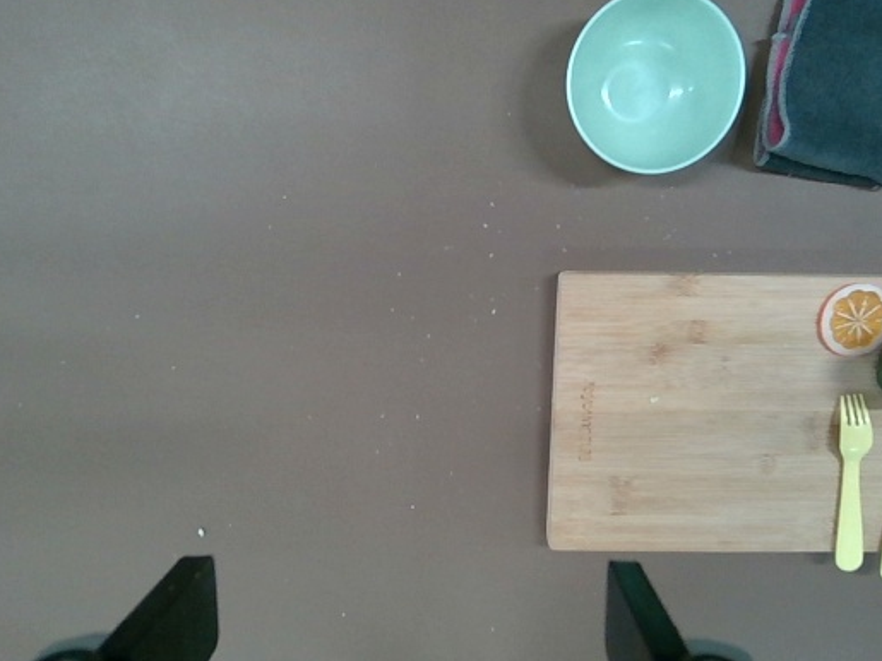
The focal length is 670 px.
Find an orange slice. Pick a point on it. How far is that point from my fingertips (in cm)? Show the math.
Where the fingertips would meet: pixel (417, 576), depth ~ 16.4 cm
Orange slice: pixel (858, 314), depth ~ 50.9 cm
Ahead = object depth - fingertip depth = 50.9 - 16.4 = 34.5 cm
Right of the fingertips ~ 31.8 cm
Down from the fingertips ~ -7.6 cm
Total distance = sqrt(ahead**2 + right**2 + down**2) = sqrt(34.5**2 + 31.8**2 + (-7.6)**2) = 47.5 cm
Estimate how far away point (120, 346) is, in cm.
54.3
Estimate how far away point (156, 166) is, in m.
0.510
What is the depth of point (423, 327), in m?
0.537
